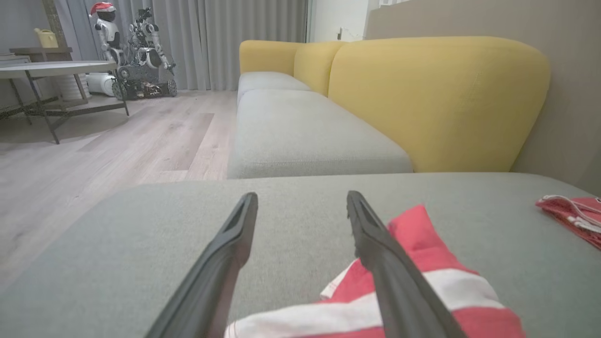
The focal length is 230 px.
Input: How far does the garment at <422, 254> sit from the surface at <450, 79>?
Output: Just about 64.9 centimetres.
Input: I'd like the distance from the camera to the garment at <422, 254>.
Output: Roughly 18.6 centimetres.
Input: Depth of the surface at <371, 71> from the viewer?
Output: 103.5 centimetres or so.
Input: Say the depth of the surface at <222, 127>.
Output: Close to 191.1 centimetres.
Input: Of the surface at <450, 79> and the surface at <113, 107>, which is a longer way from the camera?
Output: It would be the surface at <113, 107>.
Input: Out of the surface at <183, 110> and the surface at <347, 232>, which one is the farther away?
Output: I think the surface at <183, 110>.
